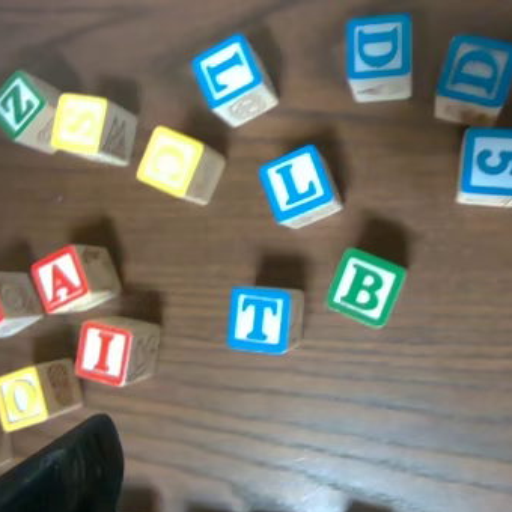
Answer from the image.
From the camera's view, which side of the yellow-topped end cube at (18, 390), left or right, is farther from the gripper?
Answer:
Left.
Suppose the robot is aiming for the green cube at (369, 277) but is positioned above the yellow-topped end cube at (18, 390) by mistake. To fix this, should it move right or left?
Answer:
Right.
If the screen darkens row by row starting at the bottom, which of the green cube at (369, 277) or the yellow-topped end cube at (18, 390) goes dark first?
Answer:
The yellow-topped end cube.
